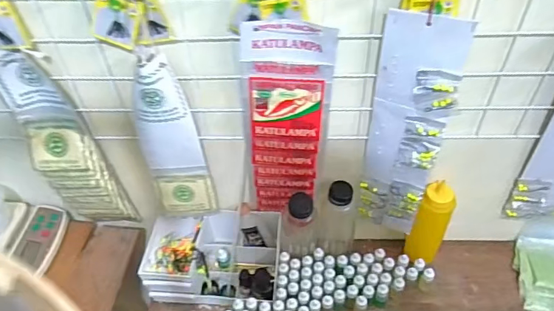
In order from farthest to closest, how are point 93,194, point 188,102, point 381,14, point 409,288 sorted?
point 409,288
point 93,194
point 188,102
point 381,14

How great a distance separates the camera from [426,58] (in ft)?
1.70

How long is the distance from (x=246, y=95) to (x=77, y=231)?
0.46 m

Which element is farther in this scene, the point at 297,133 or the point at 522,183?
the point at 522,183

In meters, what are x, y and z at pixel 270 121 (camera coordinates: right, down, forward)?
(-0.009, -0.048, 0.605)

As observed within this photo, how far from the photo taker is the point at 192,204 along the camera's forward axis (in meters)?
0.75

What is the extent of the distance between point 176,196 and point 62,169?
0.592ft

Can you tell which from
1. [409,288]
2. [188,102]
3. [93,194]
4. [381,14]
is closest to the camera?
[381,14]

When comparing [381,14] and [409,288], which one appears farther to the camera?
[409,288]

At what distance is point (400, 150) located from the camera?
0.63 m

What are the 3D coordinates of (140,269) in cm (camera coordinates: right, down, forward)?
(-23.3, 19.5, 73.7)

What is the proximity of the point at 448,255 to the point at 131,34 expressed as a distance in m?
0.68

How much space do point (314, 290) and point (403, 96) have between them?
377 millimetres

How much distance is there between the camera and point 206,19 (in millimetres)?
539

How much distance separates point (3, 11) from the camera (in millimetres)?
514

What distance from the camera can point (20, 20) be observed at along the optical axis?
0.53 meters

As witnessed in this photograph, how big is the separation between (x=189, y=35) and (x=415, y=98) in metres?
0.30

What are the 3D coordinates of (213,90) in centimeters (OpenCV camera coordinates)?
(-9.0, -9.3, 61.6)

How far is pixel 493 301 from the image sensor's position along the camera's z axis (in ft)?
2.52

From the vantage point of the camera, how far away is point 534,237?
816 millimetres

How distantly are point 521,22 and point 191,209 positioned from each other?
56.5 centimetres

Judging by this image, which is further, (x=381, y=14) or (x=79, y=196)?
(x=79, y=196)

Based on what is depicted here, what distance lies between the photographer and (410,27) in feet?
1.64
